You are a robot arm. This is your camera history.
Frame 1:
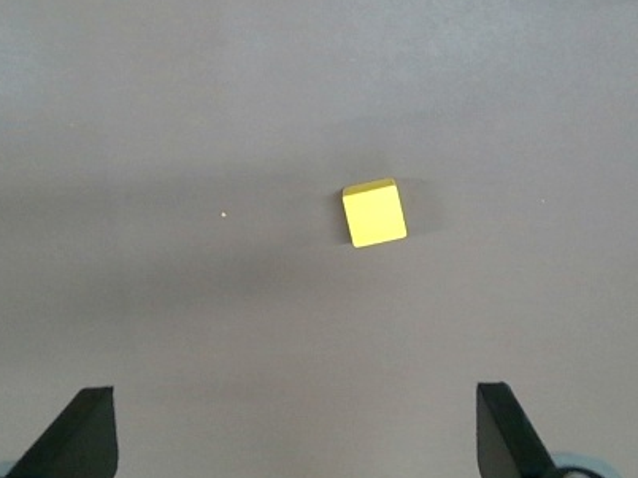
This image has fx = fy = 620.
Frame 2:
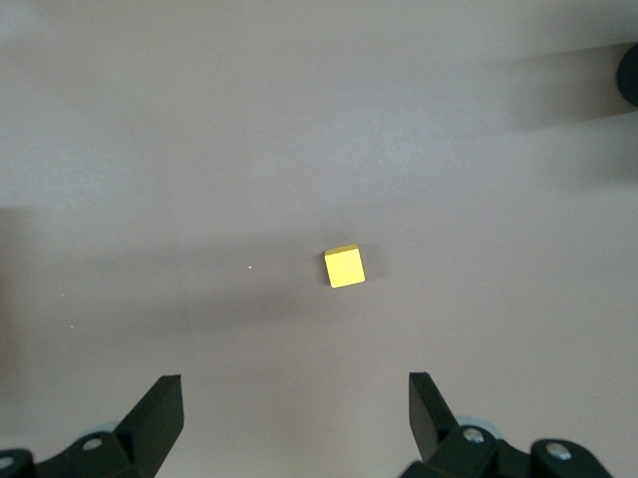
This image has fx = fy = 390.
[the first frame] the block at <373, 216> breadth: 5.5cm
